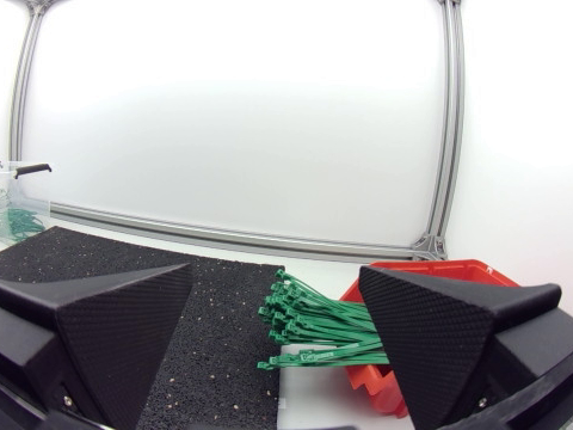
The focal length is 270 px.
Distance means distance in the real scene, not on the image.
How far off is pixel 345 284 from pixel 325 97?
16.03 inches

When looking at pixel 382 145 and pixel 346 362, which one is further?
pixel 382 145

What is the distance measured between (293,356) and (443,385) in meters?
0.186

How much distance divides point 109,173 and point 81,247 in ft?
0.832

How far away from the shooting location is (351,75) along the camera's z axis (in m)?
0.556

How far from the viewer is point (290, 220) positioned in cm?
64.4

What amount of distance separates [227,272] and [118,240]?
0.308 m

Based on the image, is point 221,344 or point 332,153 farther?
point 332,153

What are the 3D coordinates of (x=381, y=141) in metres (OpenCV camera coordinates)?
(0.223, -0.170, 0.593)

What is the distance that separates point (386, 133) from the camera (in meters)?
0.588

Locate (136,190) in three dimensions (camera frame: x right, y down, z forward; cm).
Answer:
(-39.0, -6.0, 62.9)

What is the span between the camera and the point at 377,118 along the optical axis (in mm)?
580

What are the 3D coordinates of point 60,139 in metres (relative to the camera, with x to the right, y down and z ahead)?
(-0.690, -0.222, 0.590)

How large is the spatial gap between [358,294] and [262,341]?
0.131m

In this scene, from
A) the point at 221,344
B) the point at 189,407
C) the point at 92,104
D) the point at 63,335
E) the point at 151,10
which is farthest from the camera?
the point at 92,104

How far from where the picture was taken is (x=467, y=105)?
496 mm

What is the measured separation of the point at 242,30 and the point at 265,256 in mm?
535

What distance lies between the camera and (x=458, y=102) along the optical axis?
51.5 cm

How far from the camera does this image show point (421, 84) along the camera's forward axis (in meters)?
0.551

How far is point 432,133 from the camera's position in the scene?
0.580 m

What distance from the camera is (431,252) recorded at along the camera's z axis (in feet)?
1.951

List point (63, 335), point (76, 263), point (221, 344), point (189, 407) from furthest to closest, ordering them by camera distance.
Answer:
point (76, 263)
point (221, 344)
point (189, 407)
point (63, 335)

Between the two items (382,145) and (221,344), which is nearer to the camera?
(221,344)
